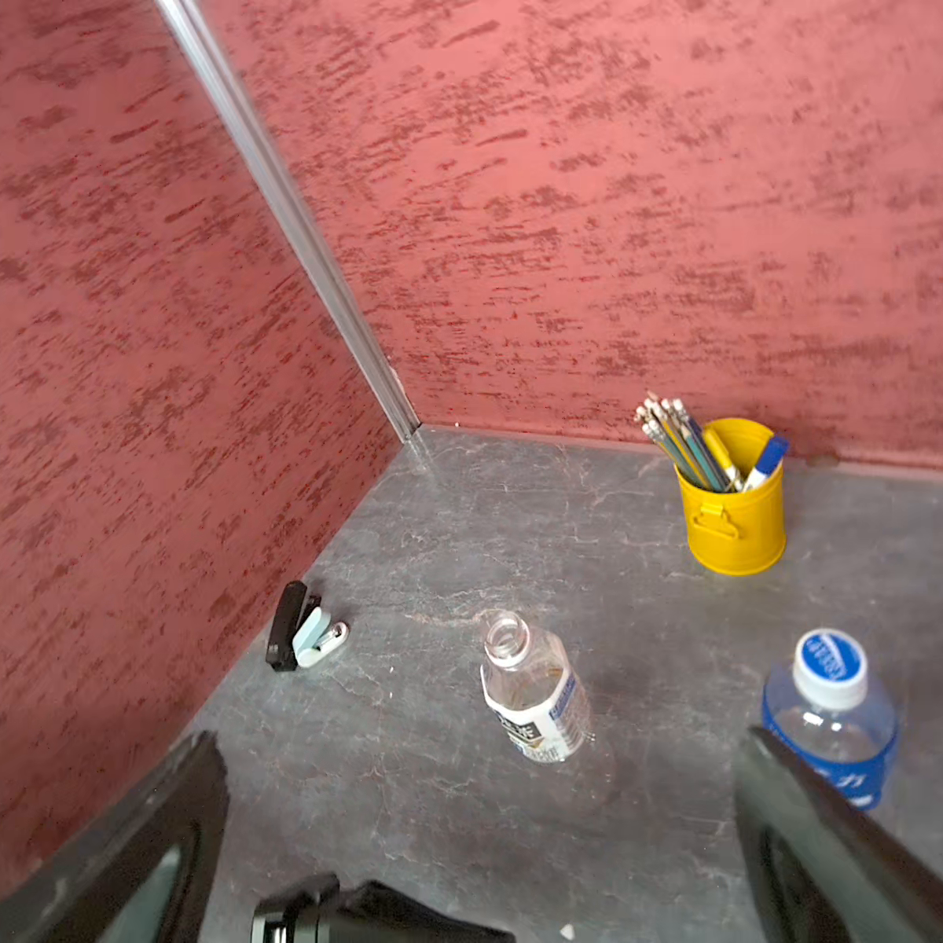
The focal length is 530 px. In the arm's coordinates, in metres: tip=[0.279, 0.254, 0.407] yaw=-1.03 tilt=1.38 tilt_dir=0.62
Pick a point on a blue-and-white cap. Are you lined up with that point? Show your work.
Blue-and-white cap: at (830, 662)
Going straight down, the gripper lands: below the image
Offset right in the image ≈ 0.110 m
Offset up in the image ≈ 0.106 m
Image right, in the arm's axes = (cos(yaw), sin(yaw)) = (cos(-1.03), sin(-1.03)) = (0.515, -0.857)
Image up, in the arm's axes = (-sin(yaw), cos(yaw)) = (0.857, 0.515)
Move = offset right × image right + offset up × image up = 0.110 × (0.515, -0.857) + 0.106 × (0.857, 0.515) = (0.147, -0.040) m
Target = tip + move = (0.279, 0.254) + (0.147, -0.040) = (0.426, 0.214) m
Distance to move = √(0.147² + (-0.040)²) = 0.152 m
Lined up (within 0.02 m)? 0.152 ≥ 0.02, so no
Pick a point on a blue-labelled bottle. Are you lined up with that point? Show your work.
Blue-labelled bottle: at (827, 735)
Going straight down, the gripper lands: below the image
Offset right in the image ≈ 0.102 m
Offset up in the image ≈ 0.092 m
Image right, in the arm's axes = (cos(yaw), sin(yaw)) = (cos(-1.03), sin(-1.03)) = (0.515, -0.857)
Image up, in the arm's axes = (-sin(yaw), cos(yaw)) = (0.857, 0.515)
Move = offset right × image right + offset up × image up = 0.102 × (0.515, -0.857) + 0.092 × (0.857, 0.515) = (0.131, -0.040) m
Target = tip + move = (0.279, 0.254) + (0.131, -0.040) = (0.410, 0.214) m
Distance to move = √(0.131² + (-0.040)²) = 0.137 m
Lined up (within 0.02 m)? 0.137 ≥ 0.02, so no
